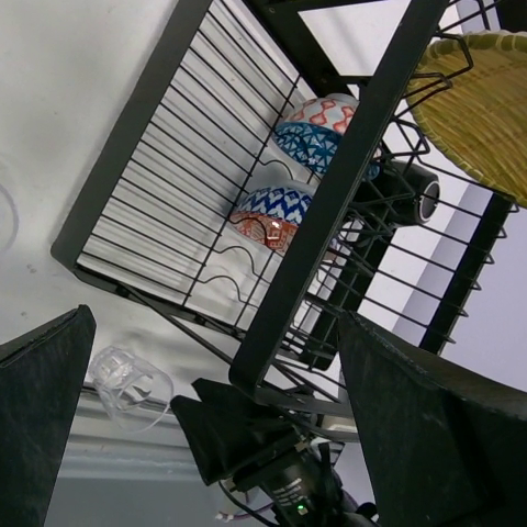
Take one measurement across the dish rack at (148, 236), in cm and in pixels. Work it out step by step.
Actual size: about 30.9 cm
Edges: (142, 73), (489, 252)
Size in pixels = sqrt((489 - 142)^2 + (252 - 73)^2) = 390 px
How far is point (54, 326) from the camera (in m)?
0.122
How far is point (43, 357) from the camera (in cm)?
11.0
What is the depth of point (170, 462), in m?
0.551
